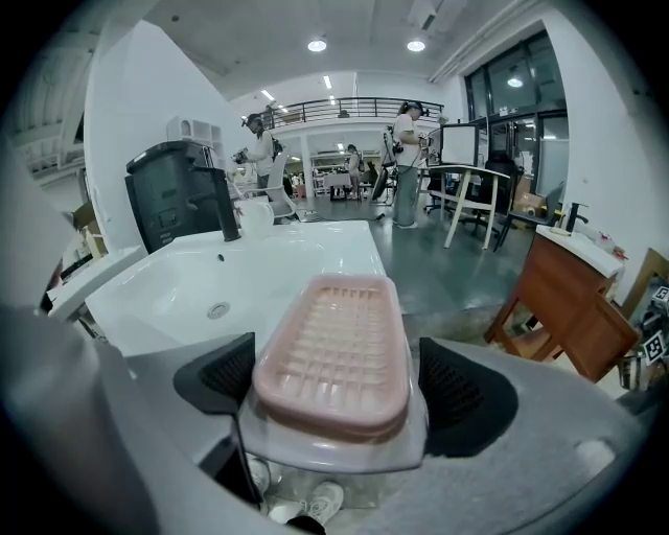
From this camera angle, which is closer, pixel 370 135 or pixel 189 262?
pixel 189 262

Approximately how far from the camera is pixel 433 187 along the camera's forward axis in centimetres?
211.9

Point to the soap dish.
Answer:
(338, 351)

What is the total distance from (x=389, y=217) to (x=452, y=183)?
3.445 feet

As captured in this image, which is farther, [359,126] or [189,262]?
[359,126]

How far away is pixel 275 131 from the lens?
4.198 meters

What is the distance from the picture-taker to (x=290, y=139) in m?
4.349

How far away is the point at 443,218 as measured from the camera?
2.079m

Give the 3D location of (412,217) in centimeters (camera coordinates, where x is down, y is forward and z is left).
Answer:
(-54.9, 170.9, -91.7)

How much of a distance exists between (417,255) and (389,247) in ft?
0.857

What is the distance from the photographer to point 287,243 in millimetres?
307

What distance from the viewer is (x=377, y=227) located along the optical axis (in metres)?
1.869

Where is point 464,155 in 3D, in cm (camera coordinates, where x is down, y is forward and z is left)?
(-102.8, 104.9, -122.2)

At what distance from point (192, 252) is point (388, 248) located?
1.330 m

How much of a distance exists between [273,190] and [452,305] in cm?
137.2

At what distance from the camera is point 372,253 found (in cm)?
23.5

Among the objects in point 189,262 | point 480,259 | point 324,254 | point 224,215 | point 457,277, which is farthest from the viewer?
point 480,259

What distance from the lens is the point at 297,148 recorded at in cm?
452.5
